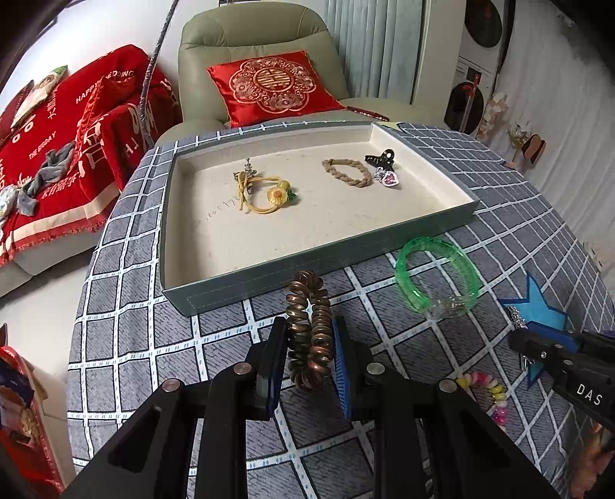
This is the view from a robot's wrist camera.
Q1. Which is closest to the camera between the surface at [345, 192] and the surface at [442, 91]? Tell me briefly.
A1. The closer one is the surface at [345, 192].

Q2. Less than 0.1m from the camera: is that where the surface at [419, 249] is? Write 1 for yes and 0 for no.
A2. 0

Q3. Quick one: depth of the surface at [311, 90]? (Unit: m) Tell me briefly.
A3. Roughly 0.691m from the viewpoint.

Q4. Tell me the distance between the camera and the surface at [381, 232]. (Unit: m) Tell me briefly.
A4. 0.159m.

Q5. Estimate the distance between the camera and the surface at [336, 168]. (Unit: m) Tell me briefly.
A5. 0.264m from the camera.

Q6. Estimate the true distance between the surface at [419, 249] and the surface at [381, 232]. (Unit: m) Tell me briefly.
A6. It comes to 0.059m.

Q7. Depth estimate for the surface at [275, 299], please. (Unit: m) Tell me briefly.
A7. Close to 0.161m.

Q8. Tell me how far it is between the surface at [345, 192] and the surface at [311, 90]. (Unit: m) Tell me briefly.
A8. Around 0.714m, point to point.

